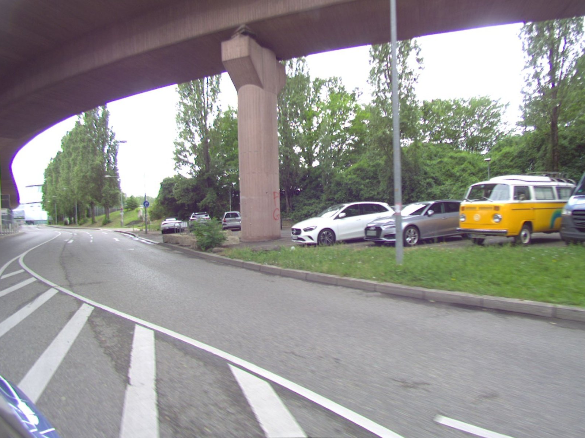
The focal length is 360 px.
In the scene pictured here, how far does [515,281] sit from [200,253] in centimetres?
1143

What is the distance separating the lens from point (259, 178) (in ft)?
57.5

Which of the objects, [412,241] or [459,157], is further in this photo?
[459,157]

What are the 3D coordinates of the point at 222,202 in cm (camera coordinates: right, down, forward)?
(-818, -197, 4335)

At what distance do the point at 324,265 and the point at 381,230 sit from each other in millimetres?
3080

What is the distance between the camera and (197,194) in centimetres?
4426

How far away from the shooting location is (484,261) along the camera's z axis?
777 cm

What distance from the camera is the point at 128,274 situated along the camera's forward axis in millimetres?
9968

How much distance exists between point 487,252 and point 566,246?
1.99m

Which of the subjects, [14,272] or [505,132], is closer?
[14,272]

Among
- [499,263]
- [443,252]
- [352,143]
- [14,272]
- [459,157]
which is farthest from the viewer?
[352,143]

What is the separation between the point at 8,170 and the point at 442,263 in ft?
291

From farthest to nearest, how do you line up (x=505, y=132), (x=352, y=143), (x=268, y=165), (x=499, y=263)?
(x=352, y=143) → (x=505, y=132) → (x=268, y=165) → (x=499, y=263)

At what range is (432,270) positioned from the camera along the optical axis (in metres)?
7.45

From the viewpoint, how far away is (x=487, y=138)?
34469 millimetres

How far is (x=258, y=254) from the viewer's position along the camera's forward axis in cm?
1194

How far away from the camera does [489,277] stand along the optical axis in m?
6.87

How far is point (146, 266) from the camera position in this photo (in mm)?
11703

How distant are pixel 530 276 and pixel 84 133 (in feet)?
260

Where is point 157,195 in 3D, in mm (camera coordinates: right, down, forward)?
(-17532, -2997, 48045)

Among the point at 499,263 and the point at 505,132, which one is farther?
the point at 505,132

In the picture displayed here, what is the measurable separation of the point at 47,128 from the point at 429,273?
4833cm

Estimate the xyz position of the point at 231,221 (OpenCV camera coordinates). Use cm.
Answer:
(-465, 22, 2832)
